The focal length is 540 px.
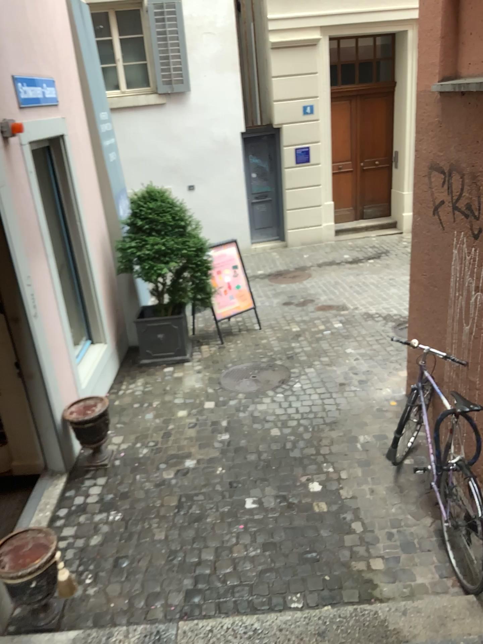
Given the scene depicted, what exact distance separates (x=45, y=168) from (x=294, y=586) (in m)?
3.50

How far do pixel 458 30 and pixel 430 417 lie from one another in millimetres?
2410

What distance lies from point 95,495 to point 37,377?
3.10 feet

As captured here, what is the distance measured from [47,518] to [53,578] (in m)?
0.89

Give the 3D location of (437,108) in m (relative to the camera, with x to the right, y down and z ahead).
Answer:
(1.22, -1.28, 3.35)

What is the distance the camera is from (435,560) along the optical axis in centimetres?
305

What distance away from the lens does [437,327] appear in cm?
369

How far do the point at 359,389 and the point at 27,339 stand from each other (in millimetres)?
2826

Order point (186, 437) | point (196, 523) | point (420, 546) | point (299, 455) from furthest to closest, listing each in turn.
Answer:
point (186, 437)
point (299, 455)
point (196, 523)
point (420, 546)

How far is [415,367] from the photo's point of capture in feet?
13.5

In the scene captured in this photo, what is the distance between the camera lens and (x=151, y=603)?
2936 millimetres

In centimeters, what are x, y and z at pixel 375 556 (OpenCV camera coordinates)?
(78, 140, 314)

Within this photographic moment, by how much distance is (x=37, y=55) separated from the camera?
13.9 feet

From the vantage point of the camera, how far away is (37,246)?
3.84 m

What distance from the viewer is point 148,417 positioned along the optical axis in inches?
189

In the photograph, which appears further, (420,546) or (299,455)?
(299,455)

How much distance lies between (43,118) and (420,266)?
3.10 metres

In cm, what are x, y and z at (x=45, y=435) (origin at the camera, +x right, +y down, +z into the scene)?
(-145, 90, 403)

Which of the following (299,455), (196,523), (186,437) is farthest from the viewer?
(186,437)

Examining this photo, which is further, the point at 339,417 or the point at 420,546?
the point at 339,417

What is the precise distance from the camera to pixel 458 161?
3168mm

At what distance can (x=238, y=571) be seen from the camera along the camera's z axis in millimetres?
3131

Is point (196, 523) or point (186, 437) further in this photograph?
point (186, 437)
